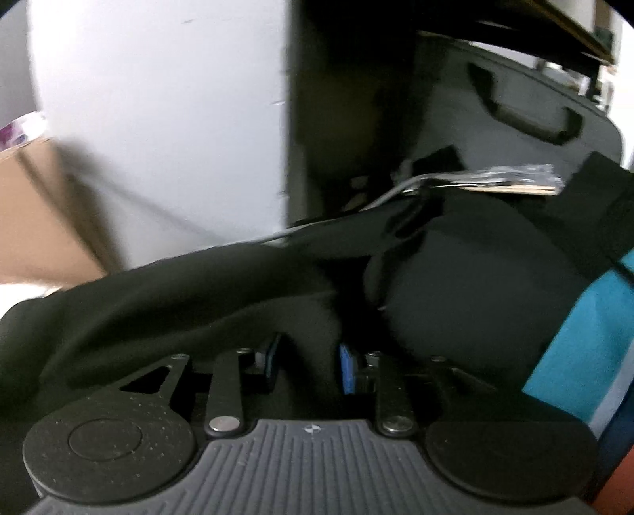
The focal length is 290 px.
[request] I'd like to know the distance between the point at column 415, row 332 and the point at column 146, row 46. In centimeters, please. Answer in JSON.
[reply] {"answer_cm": 28.9}
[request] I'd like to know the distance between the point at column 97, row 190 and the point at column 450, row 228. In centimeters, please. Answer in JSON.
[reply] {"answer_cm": 32.1}
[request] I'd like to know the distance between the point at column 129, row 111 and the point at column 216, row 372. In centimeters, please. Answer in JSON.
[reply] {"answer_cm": 21.2}
